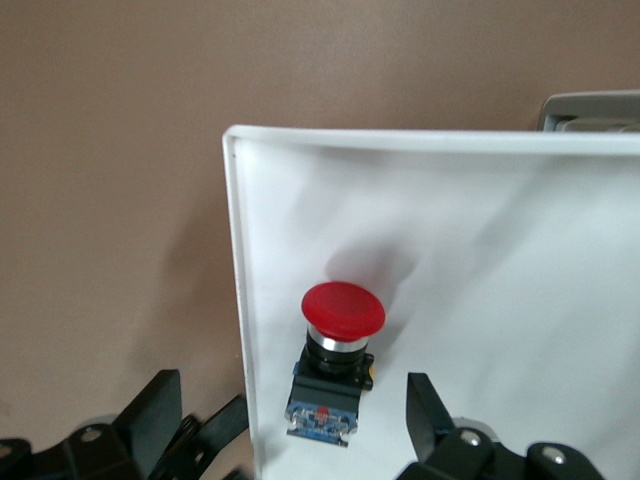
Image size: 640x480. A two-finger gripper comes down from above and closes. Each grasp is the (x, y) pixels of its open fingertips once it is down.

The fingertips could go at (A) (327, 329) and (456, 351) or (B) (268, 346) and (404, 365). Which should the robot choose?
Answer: B

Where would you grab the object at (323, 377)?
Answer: [[279, 339], [396, 360]]

